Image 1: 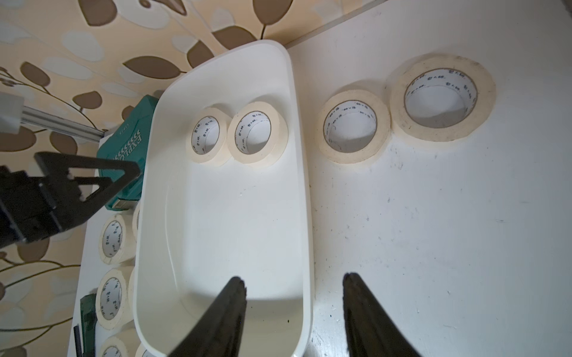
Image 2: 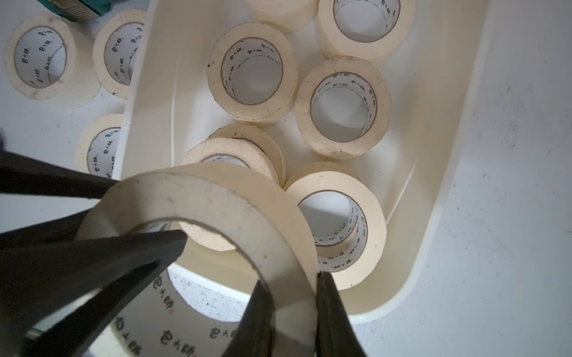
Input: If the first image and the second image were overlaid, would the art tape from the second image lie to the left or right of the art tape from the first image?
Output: Left
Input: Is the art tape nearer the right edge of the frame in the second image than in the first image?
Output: No
